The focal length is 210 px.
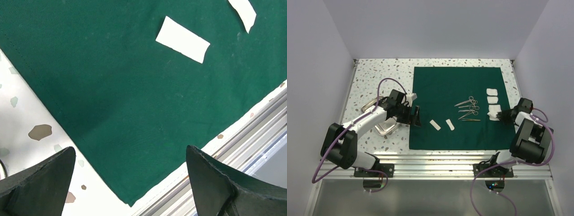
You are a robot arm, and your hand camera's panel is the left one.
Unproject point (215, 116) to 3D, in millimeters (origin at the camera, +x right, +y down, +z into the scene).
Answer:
(97, 11, 279)

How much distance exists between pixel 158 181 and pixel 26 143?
16.3 cm

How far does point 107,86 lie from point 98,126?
4.0 centimetres

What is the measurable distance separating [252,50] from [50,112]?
258mm

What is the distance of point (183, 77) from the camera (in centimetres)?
23.1

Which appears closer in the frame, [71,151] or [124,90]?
[71,151]

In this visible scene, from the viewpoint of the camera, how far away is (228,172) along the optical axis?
9.3 centimetres

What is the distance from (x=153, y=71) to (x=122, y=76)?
1.33 inches

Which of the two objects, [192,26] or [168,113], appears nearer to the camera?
[192,26]

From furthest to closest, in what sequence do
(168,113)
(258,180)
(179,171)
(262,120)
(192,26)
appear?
1. (262,120)
2. (179,171)
3. (168,113)
4. (192,26)
5. (258,180)

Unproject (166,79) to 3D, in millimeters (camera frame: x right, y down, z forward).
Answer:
(25, -30, 221)

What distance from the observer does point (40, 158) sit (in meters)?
0.184

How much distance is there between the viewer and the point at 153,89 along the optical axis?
0.712ft

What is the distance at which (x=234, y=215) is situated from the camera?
0.074m

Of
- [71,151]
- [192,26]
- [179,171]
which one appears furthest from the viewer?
[179,171]

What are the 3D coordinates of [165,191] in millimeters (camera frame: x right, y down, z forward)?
(31, 117, 284)

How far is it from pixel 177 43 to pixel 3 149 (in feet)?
0.609

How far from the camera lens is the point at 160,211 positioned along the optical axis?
29.2 centimetres

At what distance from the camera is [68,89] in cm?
17.5

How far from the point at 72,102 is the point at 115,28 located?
0.073m

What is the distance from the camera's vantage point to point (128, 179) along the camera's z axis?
0.786 feet

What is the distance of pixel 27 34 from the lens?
0.148m
